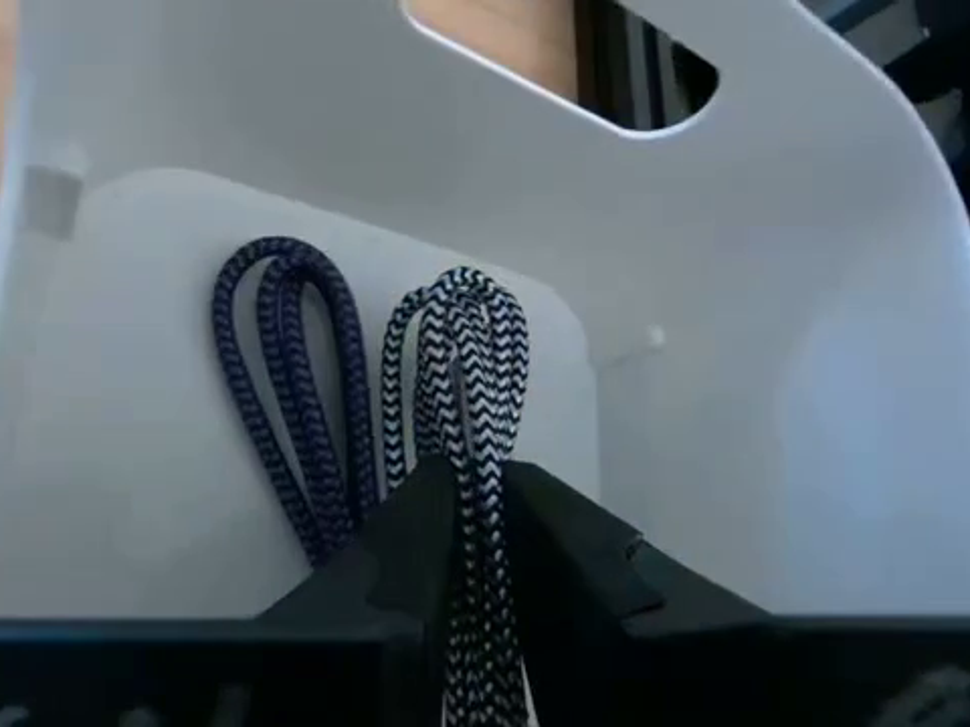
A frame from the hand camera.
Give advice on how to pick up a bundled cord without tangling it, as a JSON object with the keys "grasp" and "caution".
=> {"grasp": "Close the jaws around all the strands of the bundle together", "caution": "Lift slowly and avoid pulling on a single loop"}
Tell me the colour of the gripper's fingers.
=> The gripper's fingers are black.
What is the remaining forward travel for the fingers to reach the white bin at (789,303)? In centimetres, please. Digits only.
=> 2.8
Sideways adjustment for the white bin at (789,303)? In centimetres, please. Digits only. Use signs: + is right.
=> 6.1
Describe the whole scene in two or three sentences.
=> A dark two-fingered gripper is reaching into a white container that has a handle opening in its side. Two looped, patterned cords are in view, and one of them is between the gripper's fingers. The other lies beside it on the container's floor.
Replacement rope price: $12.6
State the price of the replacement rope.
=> It is $12.6.
